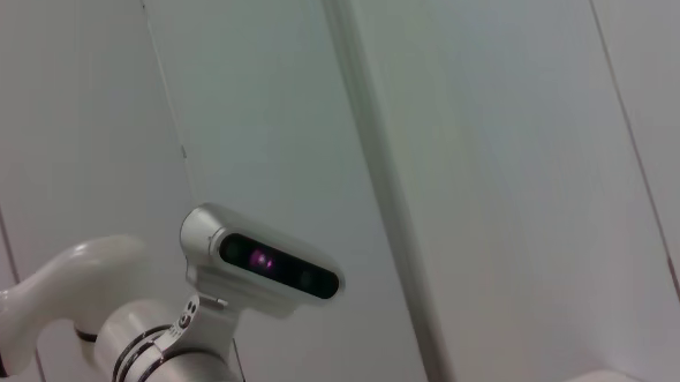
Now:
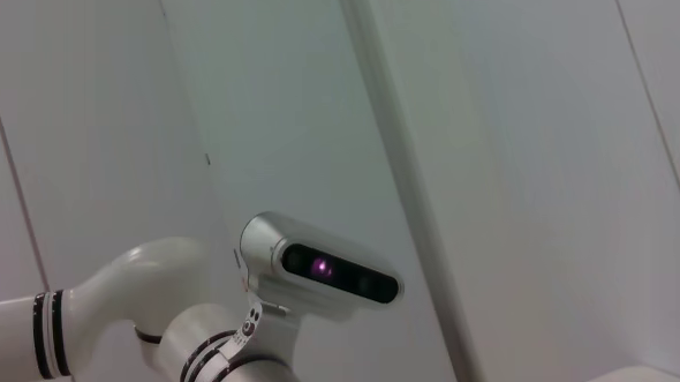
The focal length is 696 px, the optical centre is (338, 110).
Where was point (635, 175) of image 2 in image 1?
[607, 183]
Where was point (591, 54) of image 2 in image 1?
[568, 61]
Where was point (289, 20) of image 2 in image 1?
[270, 16]
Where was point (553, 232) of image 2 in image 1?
[526, 236]
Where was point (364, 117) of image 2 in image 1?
[343, 115]
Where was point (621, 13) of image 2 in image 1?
[598, 21]
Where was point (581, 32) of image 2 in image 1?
[558, 39]
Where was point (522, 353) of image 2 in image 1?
[493, 355]
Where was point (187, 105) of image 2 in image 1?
[164, 99]
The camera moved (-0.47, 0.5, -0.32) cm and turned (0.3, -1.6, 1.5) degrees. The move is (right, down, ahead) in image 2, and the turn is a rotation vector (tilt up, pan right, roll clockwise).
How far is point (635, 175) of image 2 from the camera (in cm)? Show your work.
In image 1: (607, 183)
Lens distortion: small
With the camera's turn undone = (607, 183) rotated by (-0.3, 1.6, -1.5) degrees = (632, 180)
Disparity in y = 180 − 175 = 5 px, too small to triangulate
Depth ≈ 73.4 cm
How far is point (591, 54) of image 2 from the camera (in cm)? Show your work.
In image 1: (568, 61)
Lens distortion: small
With the camera's turn undone = (568, 61) rotated by (-0.3, 1.6, -1.5) degrees = (588, 58)
Disparity in y = 58 − 54 = 4 px, too small to triangulate
Depth ≈ 74.5 cm
